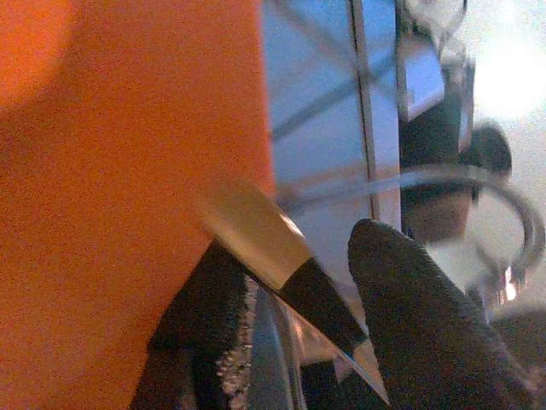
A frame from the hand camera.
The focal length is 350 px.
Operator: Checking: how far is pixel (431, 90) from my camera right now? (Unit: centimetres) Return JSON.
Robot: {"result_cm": 42.2}
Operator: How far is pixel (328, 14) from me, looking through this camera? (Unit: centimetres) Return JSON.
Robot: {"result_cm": 39.5}
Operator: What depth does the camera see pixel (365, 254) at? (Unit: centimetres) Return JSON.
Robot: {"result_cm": 8.6}
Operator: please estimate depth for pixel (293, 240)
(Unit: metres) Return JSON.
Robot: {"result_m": 0.085}
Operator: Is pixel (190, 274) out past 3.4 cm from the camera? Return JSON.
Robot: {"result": true}
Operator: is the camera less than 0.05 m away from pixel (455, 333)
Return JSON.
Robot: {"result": false}
